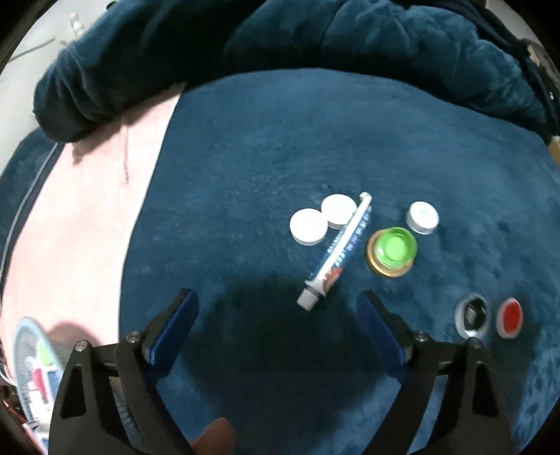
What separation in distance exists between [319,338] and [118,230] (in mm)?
243

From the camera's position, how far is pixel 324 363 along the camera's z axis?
0.135 metres

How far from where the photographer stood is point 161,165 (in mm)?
245

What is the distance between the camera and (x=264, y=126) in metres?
0.249

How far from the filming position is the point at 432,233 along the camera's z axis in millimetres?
166

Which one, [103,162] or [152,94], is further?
[152,94]

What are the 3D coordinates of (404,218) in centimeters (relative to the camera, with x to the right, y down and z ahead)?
(11.6, -1.3, 17.7)

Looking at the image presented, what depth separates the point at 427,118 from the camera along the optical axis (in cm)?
23.4

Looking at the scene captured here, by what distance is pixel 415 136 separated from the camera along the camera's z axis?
8.66 inches

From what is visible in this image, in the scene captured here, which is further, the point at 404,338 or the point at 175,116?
the point at 175,116

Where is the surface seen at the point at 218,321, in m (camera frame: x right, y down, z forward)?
(-0.049, 0.070, 0.158)

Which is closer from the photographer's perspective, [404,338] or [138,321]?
[404,338]

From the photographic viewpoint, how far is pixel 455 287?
0.462ft

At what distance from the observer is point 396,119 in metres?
0.235

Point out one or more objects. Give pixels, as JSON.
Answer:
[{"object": "red cap", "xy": [509, 317]}]

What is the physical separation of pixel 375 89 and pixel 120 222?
0.415 metres

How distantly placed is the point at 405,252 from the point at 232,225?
150 mm

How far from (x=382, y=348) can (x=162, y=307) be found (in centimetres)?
17.4
